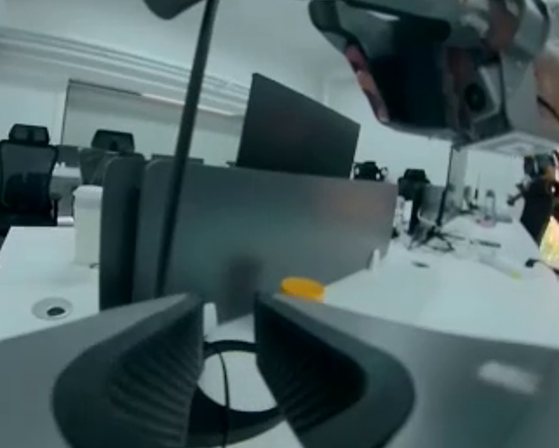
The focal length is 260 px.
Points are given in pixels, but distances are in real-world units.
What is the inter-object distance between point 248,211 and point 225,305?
154 millimetres

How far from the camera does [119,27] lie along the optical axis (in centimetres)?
213.0

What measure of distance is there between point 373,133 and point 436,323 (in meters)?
4.461

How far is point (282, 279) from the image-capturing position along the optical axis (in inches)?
19.81

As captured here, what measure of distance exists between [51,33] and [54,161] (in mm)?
1231

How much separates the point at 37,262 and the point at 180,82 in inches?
127.80

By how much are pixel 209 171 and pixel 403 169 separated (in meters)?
4.530

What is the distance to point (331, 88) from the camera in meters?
4.675

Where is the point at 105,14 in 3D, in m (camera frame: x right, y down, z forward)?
(-1.918, -2.359, 1.954)

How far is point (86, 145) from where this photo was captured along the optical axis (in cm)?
251.5

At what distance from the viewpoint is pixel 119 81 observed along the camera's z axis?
2493 millimetres

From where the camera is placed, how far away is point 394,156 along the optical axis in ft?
14.036

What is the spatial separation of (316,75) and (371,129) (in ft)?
5.203

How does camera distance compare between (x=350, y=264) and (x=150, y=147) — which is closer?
(x=350, y=264)

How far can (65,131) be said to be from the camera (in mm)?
2283

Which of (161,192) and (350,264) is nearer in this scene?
(161,192)

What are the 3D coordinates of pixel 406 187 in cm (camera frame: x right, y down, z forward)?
(195.6, -50.4, 396.1)

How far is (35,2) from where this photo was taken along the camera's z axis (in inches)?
52.98

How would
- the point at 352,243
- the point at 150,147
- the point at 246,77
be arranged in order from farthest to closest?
the point at 246,77, the point at 150,147, the point at 352,243

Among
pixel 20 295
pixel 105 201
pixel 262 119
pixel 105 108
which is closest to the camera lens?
pixel 105 201

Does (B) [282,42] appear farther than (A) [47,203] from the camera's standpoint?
Yes

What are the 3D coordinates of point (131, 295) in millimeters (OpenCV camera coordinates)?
(-188, 101, 311)

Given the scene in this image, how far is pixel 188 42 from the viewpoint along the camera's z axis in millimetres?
2842
